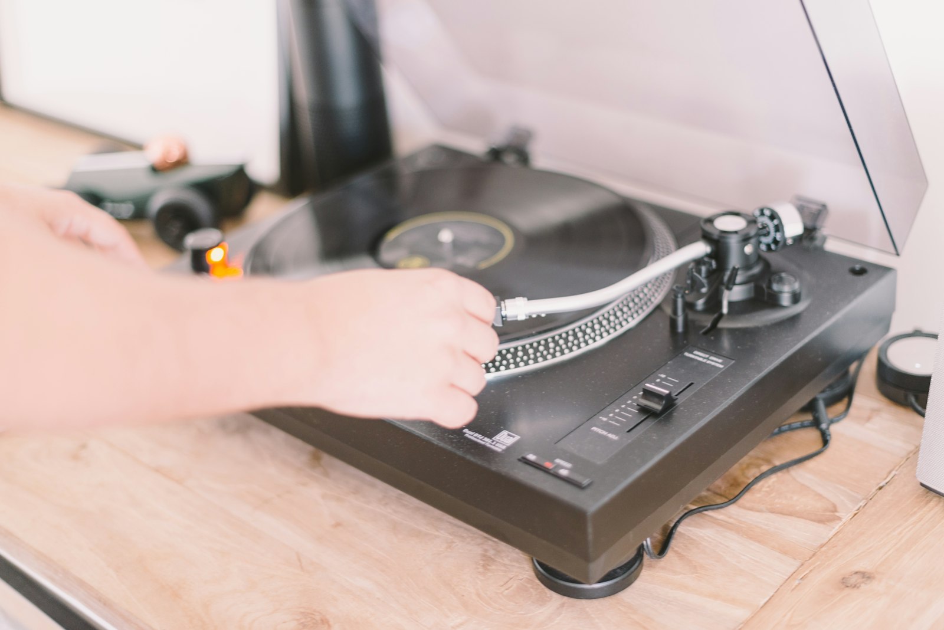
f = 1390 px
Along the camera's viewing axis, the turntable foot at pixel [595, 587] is 878 mm out.
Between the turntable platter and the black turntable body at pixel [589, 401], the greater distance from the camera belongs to the turntable platter.
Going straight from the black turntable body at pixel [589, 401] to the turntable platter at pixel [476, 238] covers 260 mm.
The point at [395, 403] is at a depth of 791 mm.
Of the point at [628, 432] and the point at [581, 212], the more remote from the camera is the point at [581, 212].
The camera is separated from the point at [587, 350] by 950 mm.
